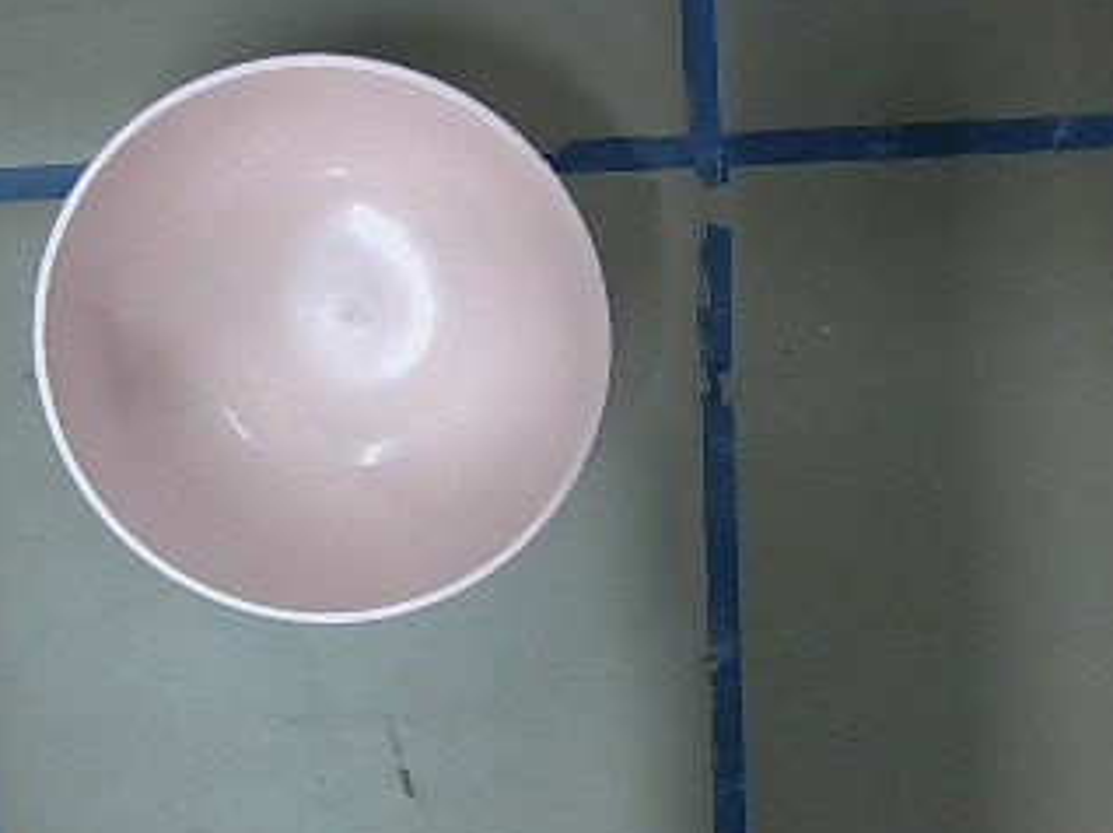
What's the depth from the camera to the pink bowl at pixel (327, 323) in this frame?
48.0 centimetres
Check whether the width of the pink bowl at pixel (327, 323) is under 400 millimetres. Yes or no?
Yes
